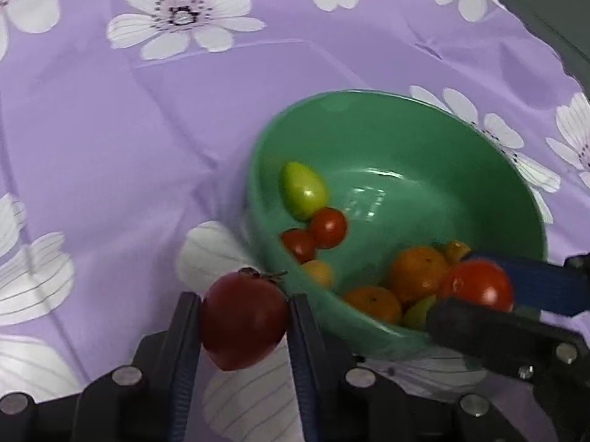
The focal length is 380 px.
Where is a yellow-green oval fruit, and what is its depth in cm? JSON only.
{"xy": [304, 191], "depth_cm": 27.4}
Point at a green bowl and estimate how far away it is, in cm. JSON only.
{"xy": [411, 175], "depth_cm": 31.1}
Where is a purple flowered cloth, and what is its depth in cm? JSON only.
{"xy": [0, 146], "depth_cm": 31.9}
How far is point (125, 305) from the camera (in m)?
0.23
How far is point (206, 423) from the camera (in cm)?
19.2
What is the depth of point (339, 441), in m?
0.07
